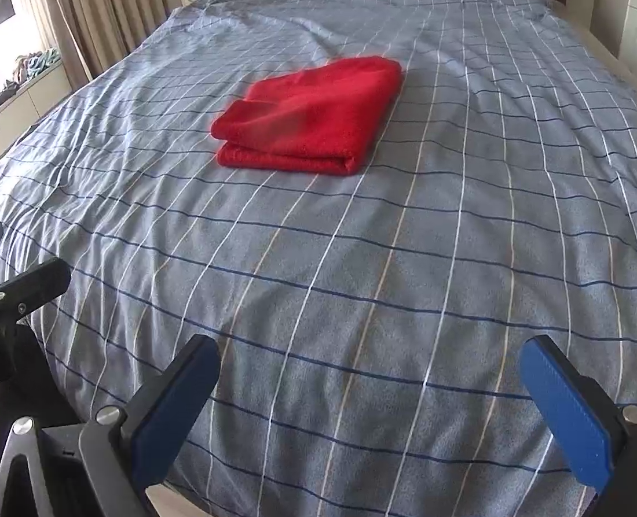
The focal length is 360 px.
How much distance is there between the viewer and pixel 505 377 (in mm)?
201

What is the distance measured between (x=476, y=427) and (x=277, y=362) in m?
0.142

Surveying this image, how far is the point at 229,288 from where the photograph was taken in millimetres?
280

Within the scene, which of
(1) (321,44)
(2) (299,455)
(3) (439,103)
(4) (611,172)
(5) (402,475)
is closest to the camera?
(5) (402,475)

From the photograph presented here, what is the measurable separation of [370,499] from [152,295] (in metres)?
0.242

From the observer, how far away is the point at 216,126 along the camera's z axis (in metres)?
0.371

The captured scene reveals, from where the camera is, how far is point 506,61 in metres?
0.490

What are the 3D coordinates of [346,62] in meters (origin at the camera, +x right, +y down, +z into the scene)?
(0.034, -0.299, 0.484)

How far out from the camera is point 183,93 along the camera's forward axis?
573mm

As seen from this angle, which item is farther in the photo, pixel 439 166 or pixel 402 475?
pixel 439 166

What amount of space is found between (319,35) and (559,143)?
1.936ft

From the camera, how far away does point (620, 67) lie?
0.592 m

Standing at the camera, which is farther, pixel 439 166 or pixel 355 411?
pixel 439 166

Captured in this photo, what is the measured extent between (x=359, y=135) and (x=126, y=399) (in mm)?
342

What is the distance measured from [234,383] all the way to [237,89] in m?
0.475

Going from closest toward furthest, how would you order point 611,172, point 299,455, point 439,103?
point 299,455
point 611,172
point 439,103

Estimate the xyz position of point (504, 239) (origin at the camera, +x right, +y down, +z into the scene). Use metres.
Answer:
(0.151, -0.014, 0.263)

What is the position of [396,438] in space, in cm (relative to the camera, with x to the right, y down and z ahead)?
(4.7, 11.9, 21.0)

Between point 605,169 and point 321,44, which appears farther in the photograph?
point 321,44

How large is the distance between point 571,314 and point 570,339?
2.2 centimetres

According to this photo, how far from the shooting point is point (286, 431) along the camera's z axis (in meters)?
0.230

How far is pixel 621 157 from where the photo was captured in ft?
0.968

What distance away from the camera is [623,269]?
0.219m
